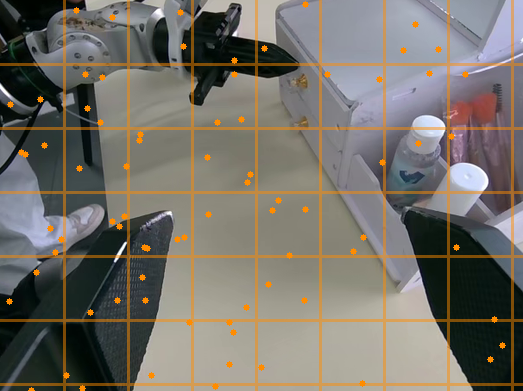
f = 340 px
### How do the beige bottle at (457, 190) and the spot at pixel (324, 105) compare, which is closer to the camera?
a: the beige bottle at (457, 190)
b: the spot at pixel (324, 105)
a

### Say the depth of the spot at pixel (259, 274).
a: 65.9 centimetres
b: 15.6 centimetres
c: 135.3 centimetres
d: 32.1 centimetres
d

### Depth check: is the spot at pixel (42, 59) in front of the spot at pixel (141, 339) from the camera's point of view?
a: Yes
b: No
b

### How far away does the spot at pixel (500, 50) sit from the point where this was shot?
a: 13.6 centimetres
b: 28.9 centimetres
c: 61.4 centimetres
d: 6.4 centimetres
b

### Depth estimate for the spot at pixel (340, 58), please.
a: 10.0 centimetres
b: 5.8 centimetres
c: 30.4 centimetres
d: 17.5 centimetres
c

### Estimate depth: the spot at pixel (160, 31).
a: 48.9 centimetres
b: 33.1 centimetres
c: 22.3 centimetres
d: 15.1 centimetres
b

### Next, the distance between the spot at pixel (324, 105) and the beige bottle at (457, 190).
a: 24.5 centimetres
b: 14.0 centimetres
b

